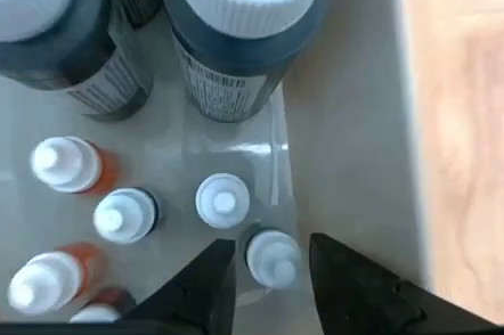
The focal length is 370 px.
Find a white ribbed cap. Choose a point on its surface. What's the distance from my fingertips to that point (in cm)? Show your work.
Where the fingertips would meet: pixel (273, 247), depth ~ 10.9 cm
White ribbed cap: pixel (250, 7), depth ~ 5.6 cm
Ahead = object depth - fingertip depth = 5.6 - 10.9 = -5.3 cm
Right of the fingertips ~ -0.9 cm
Down from the fingertips ~ -4.5 cm
Straight-line distance = sqrt(ahead**2 + right**2 + down**2) = sqrt((-5.3)**2 + (-0.9)**2 + (-4.5)**2) = 7.0 cm
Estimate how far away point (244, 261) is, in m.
0.146
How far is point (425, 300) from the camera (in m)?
0.066
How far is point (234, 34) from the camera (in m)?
0.066
